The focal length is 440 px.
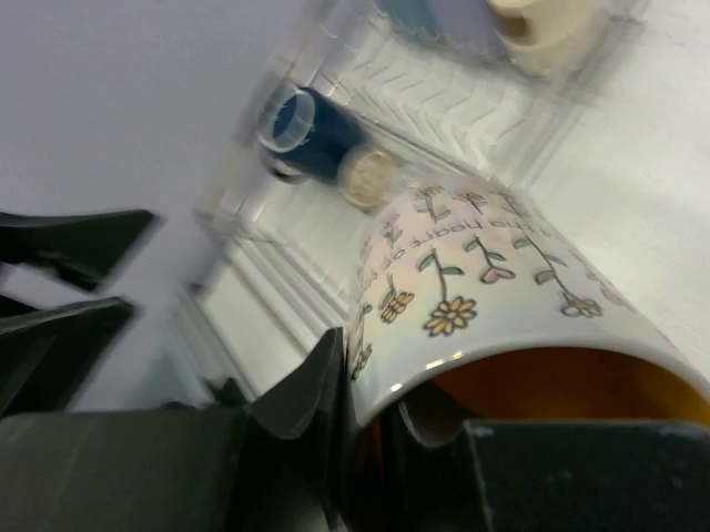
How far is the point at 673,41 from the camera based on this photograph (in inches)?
13.70

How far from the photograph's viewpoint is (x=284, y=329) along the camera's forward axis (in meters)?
0.541

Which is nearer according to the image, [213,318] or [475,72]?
[475,72]

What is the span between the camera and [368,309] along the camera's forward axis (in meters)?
0.123

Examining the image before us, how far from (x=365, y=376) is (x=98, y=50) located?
20.82 inches

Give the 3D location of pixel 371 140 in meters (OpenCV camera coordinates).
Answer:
(0.009, -0.157, 0.515)

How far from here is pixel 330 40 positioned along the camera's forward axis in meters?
0.607

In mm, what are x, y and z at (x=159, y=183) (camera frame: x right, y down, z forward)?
(-276, -121, 584)

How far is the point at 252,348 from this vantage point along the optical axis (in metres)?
0.568

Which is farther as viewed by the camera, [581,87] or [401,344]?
[581,87]

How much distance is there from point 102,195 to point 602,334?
60.8 centimetres

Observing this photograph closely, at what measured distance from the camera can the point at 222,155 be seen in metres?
0.616

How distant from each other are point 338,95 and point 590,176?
0.335 metres

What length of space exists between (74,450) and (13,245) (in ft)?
0.944

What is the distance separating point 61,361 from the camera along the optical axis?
18.9 cm

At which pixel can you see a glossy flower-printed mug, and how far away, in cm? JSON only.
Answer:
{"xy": [488, 300], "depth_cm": 10.0}

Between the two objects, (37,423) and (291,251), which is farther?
(291,251)

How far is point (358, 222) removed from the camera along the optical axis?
502 mm
